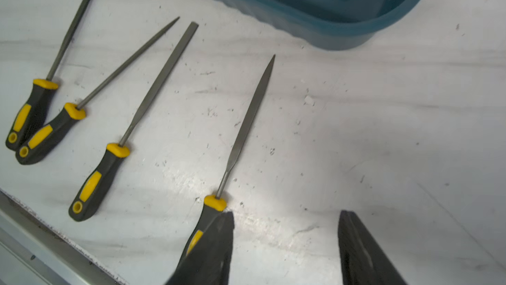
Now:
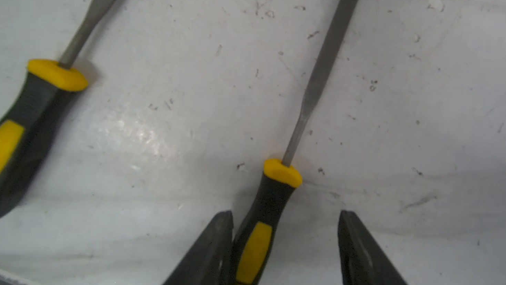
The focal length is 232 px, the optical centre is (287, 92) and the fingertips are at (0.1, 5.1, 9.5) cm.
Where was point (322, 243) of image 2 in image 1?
[243, 252]
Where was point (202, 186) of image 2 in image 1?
[177, 209]
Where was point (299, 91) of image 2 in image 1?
[227, 156]
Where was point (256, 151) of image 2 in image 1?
[205, 190]
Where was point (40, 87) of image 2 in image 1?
[110, 156]
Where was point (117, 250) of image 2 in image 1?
[134, 244]
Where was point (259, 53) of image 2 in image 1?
[209, 135]
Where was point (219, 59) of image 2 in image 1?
[189, 139]
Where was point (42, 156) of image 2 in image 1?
[107, 189]
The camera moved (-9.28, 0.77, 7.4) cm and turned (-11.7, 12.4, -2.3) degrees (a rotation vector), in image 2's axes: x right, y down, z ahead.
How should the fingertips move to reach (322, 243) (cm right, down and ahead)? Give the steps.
In image 1: (243, 252)
Lens distortion: small
Without the rotation = (243, 252) rotated by (11.7, -12.4, 2.3) degrees = (191, 195)
Disparity in x = 191 - 322 = -131 px
Pixels from centre = 191 - 287 = -96 px
Depth = (focal length · move right - pixels from centre · move ahead) / disparity = (232 · (-9.28) - (-96) · 7.4) / (-131) = (-2152.96 - (-710.4)) / (-131) = -1442.56 / (-131) = 11.0 cm
Right of the camera ≈ 1.7 cm
Down from the camera ≈ 6.7 cm
Offset = (right, down, depth) - fingertips = (1.7, 6.7, 11.0) - (0.1, 5.1, 9.5) = (1.6, 1.6, 1.5) cm
Between the fingers? no
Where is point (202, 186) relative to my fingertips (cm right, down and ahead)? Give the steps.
In image 1: (177, 209)
Lens distortion: small
Without the rotation = (177, 209) rotated by (11.7, -12.4, 2.3) degrees = (116, 160)
Disparity in x = 116 - 202 = -86 px
Pixels from centre = 116 - 287 = -171 px
Depth = (focal length · move right - pixels from centre · move ahead) / disparity = (232 · (-9.28) - (-171) · 7.4) / (-86) = (-2152.96 - (-1265.4)) / (-86) = -887.56 / (-86) = 10.3 cm
Right of the camera ≈ -3.8 cm
Down from the camera ≈ 3.9 cm
Offset = (right, down, depth) - fingertips = (-3.8, 3.9, 10.3) - (0.1, 5.1, 9.5) = (-3.9, -1.2, 0.8) cm
Between the fingers? maybe
